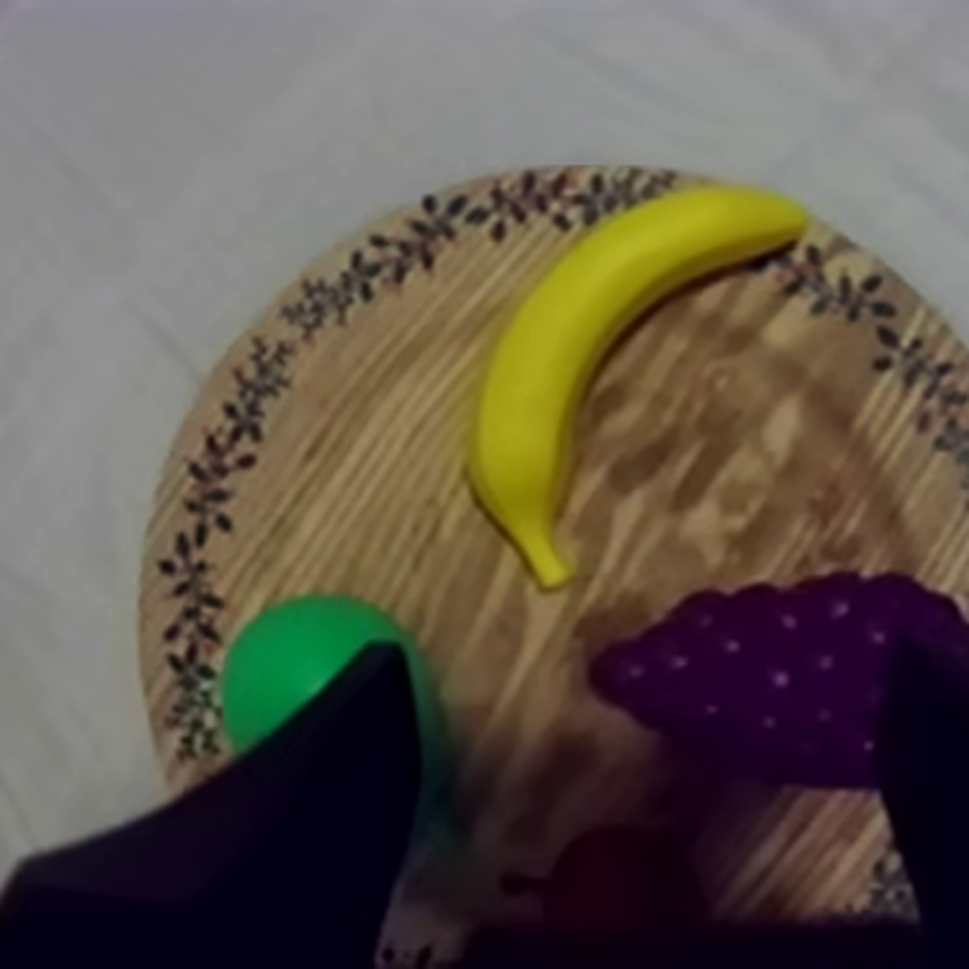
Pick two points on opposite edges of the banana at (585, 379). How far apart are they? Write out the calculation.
Physical size ≈ 13.8 cm
Opposite edges: (492, 518), (716, 187)
Size in the image = √((716 − 492)² + (518 − 187)²) = 400 px
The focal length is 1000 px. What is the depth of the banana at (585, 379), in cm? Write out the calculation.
Depth = focal length × physical size ÷ size in the image = 1000 × 13.8 ÷ 400 = 34.5 cm
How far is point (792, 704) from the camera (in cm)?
29.0
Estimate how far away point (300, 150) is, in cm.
39.1
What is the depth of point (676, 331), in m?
0.365
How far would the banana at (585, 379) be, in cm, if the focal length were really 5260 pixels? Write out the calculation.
Depth = focal length × physical size ÷ size in the image = 5260 × 13.8 ÷ 400 = 181.5 cm
